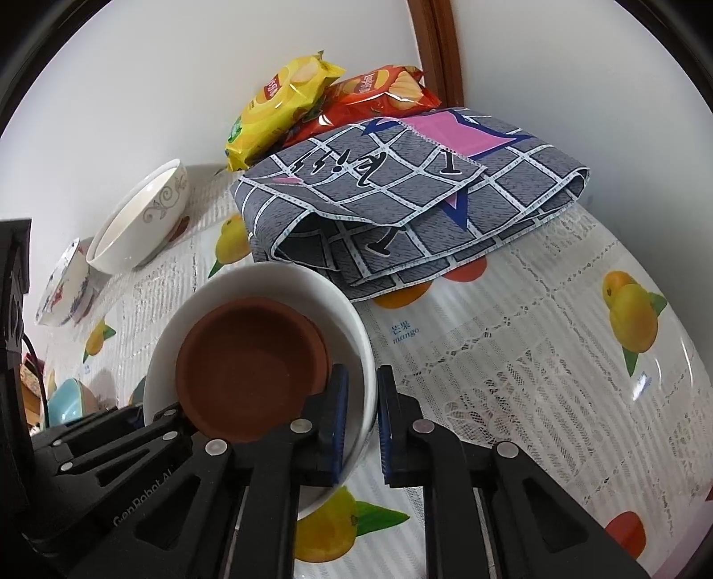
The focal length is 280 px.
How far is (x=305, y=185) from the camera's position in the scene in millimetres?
202

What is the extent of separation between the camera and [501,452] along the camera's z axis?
6.3 cm

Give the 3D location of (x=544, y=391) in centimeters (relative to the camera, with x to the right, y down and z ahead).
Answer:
(10.0, 4.9, 12.1)

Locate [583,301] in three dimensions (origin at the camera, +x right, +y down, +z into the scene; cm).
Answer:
(14.8, -0.1, 14.0)

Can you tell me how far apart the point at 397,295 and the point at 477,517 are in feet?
0.46

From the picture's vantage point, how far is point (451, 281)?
0.17 meters

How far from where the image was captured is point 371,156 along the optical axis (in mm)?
209

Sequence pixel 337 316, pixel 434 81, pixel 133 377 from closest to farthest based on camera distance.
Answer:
pixel 337 316 < pixel 133 377 < pixel 434 81

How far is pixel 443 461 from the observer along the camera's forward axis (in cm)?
6.1

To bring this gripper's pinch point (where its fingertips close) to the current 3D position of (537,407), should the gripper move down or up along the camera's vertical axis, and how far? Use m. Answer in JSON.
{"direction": "down", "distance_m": 0.020}

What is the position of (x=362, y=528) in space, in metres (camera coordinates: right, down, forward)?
(0.000, 0.116, 0.106)

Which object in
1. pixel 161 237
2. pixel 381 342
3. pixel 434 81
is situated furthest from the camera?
pixel 434 81

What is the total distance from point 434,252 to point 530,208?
0.08m

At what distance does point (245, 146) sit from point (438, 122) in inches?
8.94

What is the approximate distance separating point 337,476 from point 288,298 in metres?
0.09

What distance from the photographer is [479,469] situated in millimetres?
62

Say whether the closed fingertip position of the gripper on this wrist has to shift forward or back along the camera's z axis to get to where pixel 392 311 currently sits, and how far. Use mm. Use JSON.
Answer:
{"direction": "forward", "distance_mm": 39}

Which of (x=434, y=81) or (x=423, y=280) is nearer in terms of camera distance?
(x=423, y=280)

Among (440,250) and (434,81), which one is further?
(434,81)

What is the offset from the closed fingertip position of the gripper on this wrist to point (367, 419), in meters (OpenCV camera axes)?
(0.001, 0.003, -0.042)

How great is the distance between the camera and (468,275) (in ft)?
0.55

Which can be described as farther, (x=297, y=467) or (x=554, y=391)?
(x=554, y=391)

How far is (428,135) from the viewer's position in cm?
20.3

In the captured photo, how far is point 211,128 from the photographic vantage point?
0.32m

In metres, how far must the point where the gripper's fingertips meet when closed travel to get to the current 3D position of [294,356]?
0.04

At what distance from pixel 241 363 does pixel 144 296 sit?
22.5cm

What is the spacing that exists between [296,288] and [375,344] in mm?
59
